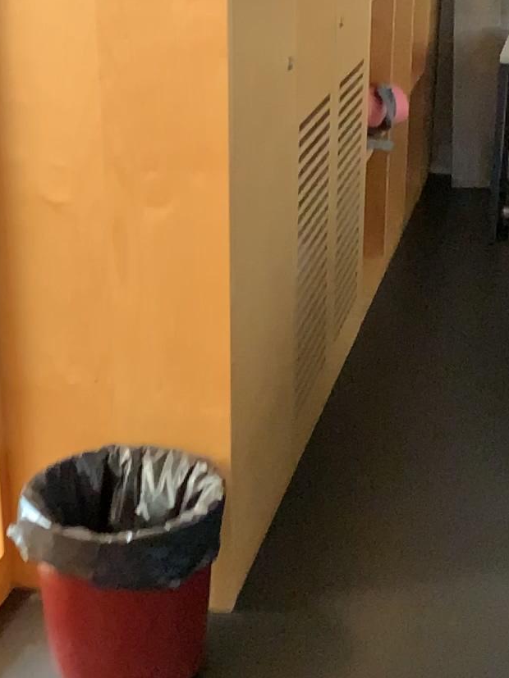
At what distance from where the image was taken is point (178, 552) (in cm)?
231

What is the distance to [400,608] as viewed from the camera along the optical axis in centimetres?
277

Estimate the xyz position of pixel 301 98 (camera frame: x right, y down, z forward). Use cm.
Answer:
(10, -53, 288)

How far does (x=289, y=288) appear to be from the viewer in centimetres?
300

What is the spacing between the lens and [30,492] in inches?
103

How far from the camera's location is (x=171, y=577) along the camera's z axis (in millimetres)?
2299

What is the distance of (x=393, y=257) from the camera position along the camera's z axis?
16.1 ft

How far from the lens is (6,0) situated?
2.32m

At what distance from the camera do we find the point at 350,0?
358 centimetres

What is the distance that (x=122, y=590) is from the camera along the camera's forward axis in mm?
2272
